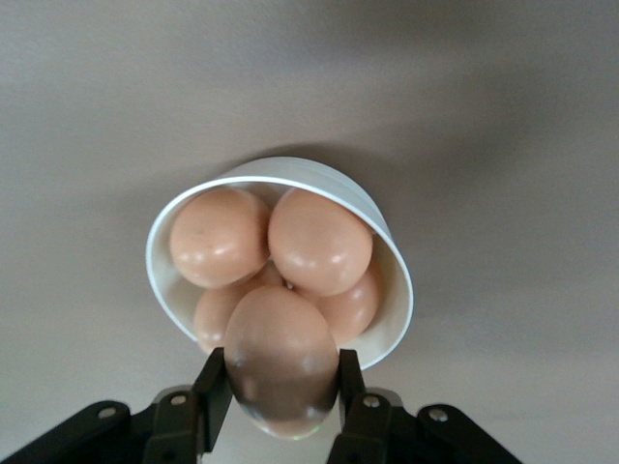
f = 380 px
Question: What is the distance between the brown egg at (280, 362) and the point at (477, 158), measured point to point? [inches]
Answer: 4.6 in

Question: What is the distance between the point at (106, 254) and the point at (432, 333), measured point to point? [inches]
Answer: 8.2 in

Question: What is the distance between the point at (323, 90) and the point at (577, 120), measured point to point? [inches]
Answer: 4.0 in

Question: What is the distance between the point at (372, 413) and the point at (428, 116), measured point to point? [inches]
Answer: 4.5 in

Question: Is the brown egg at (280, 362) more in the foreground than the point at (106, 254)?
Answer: yes

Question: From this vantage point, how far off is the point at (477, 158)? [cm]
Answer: 16.1 cm

